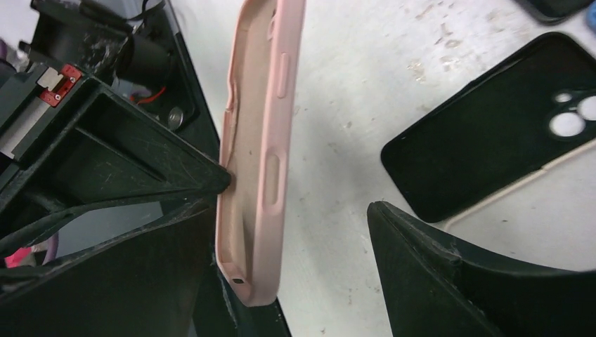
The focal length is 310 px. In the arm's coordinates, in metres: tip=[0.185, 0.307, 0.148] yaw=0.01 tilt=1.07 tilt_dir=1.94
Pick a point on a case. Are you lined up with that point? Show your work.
Case: pixel (278, 22)
Where the gripper would land if lowered straight down: (289, 205)
Gap right in the picture ~ 0.016 m, ignoring height (the point only appears left of the landing spot because of the viewpoint)
Gap up in the picture ~ 0.072 m
Picture right, in the arm's axes = (cos(yaw), sin(yaw)) = (cos(0.01), sin(0.01)) = (1.000, 0.010)
Picture up, in the arm's axes = (-sin(yaw), cos(yaw)) = (-0.010, 1.000)
Move = gap right * picture right + gap up * picture up = 0.016 * (1.000, 0.010) + 0.072 * (-0.010, 1.000) = (0.015, 0.072) m
Target = tip + move = (0.185, 0.307) + (0.015, 0.072) = (0.200, 0.379) m
Distance to move = sqrt(0.015**2 + 0.072**2) = 0.074 m
Lined up (within 0.02 m)? 0.074 >= 0.02, so no
